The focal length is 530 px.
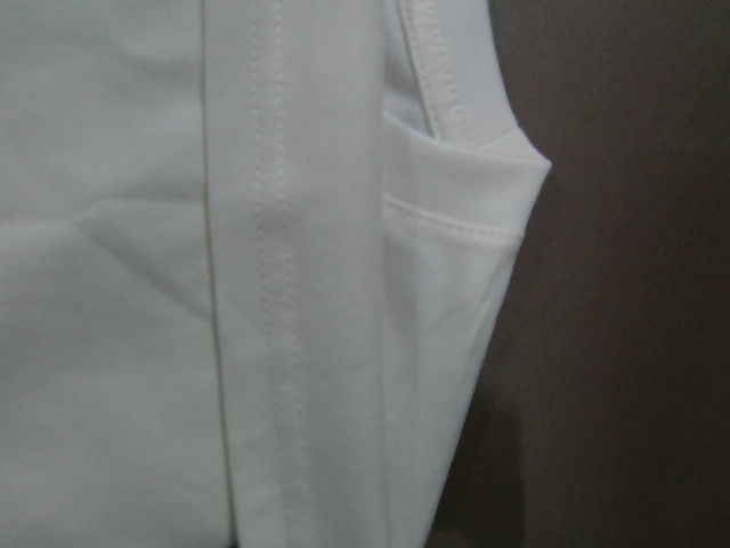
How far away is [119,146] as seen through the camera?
130 mm

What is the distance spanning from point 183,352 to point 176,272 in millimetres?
20

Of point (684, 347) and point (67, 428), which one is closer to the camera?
point (67, 428)

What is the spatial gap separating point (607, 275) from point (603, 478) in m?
0.062

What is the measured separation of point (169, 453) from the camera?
13.3cm

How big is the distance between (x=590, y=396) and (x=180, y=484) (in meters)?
0.120

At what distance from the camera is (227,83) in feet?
0.443

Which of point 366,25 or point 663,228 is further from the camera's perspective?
point 663,228

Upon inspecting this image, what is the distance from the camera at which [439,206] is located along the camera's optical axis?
0.488 ft

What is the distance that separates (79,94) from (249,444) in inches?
3.83

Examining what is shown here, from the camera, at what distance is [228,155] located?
0.135 meters

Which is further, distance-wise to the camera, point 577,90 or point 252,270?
point 577,90

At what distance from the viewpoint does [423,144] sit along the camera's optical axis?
0.483 ft

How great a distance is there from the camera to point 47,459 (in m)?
0.127

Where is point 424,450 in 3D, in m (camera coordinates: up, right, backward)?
(-0.049, 0.016, -0.147)

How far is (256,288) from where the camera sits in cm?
13.6

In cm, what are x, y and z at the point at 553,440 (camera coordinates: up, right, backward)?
(-5.0, 5.6, -15.8)

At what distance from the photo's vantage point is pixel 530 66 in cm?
15.7

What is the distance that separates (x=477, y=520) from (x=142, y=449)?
9.5cm

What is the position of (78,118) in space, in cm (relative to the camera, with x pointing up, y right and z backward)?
(3.8, -7.1, -12.9)
